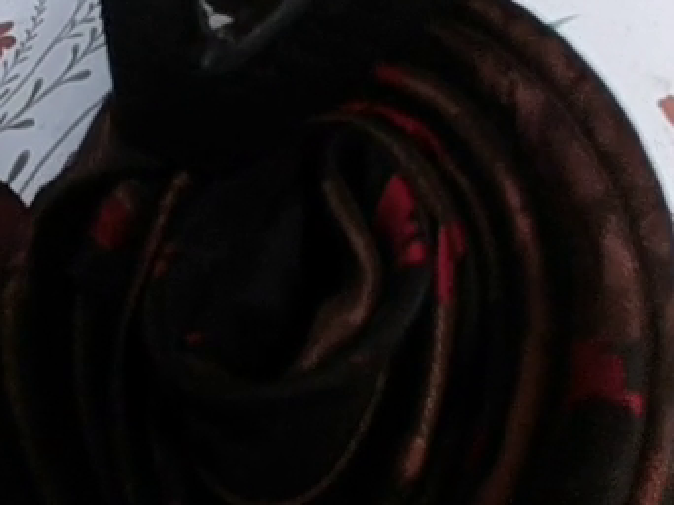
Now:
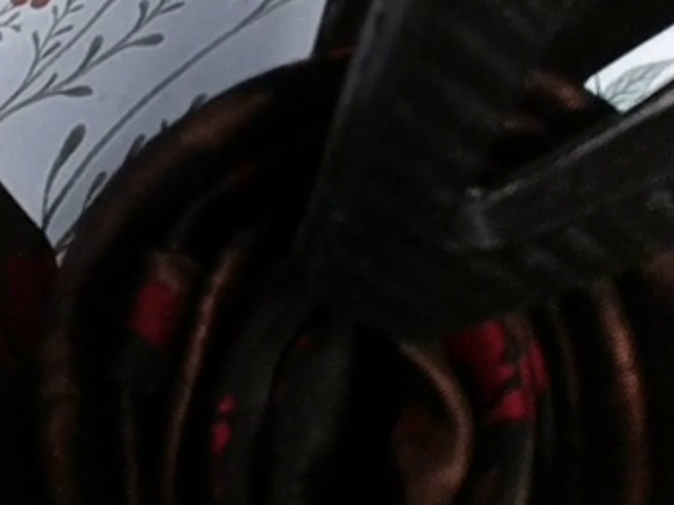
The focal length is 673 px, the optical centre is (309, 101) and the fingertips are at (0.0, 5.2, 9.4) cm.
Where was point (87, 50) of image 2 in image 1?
[31, 91]
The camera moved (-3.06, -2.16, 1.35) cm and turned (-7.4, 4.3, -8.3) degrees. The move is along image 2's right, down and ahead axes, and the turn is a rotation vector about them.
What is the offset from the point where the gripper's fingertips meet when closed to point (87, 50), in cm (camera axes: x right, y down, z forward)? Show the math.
In image 1: (31, 91)
Lens distortion: too large to triangulate
Estimated depth ≈ 13.1 cm
Right of the camera ≈ -4.5 cm
Down from the camera ≈ -1.0 cm
From the fingertips = (right, down, depth) - fingertips = (-4.5, -1.0, 13.1) - (0.0, 5.2, 9.4) = (-4.5, -6.2, 3.7) cm
Would the fingertips close on that exact spot? no
